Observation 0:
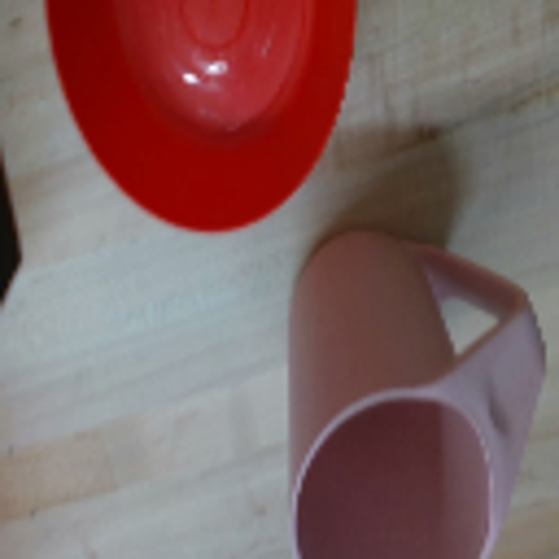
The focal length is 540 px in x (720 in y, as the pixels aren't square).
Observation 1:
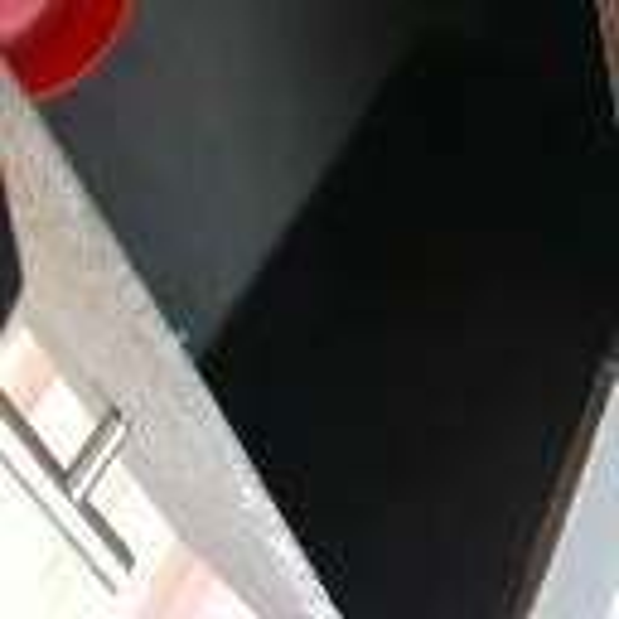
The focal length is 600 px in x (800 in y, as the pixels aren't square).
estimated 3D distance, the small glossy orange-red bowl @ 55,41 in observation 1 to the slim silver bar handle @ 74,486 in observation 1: 5.8 inches
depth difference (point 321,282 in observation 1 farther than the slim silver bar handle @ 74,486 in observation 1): 6.6 inches
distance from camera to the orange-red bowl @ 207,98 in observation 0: 9.8 inches
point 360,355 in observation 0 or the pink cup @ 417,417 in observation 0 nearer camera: Point 360,355 in observation 0
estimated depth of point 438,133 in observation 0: 10.1 inches
